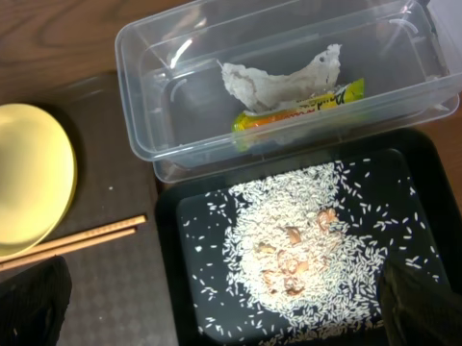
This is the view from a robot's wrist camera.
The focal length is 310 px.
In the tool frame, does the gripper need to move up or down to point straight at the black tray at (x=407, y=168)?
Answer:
Down.
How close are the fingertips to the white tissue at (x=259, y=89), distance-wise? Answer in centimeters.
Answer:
About 26.9 centimeters.
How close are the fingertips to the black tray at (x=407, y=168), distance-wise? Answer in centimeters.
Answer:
About 30.0 centimeters.
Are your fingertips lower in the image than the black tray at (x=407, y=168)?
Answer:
Yes.
